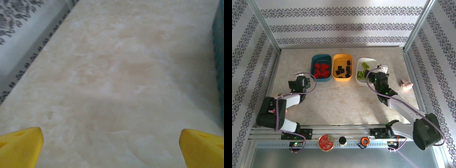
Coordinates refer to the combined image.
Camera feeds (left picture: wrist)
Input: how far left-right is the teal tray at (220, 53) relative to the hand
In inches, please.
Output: For the teal tray at (220, 53): 5.0 in to the right.
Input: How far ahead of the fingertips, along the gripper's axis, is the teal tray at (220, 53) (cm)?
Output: I'd say 9.0 cm.
